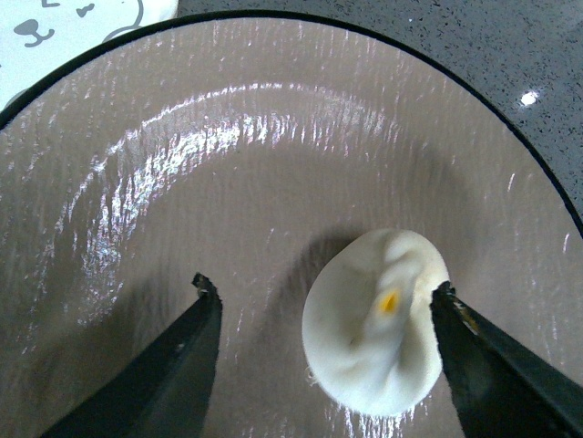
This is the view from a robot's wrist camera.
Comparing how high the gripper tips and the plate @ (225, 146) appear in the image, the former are lower.
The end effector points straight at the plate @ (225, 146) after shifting 3.4 centimeters left and 2.5 centimeters up.
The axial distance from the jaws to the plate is 6.1 centimeters.
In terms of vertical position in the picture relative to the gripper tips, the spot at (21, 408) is further down.
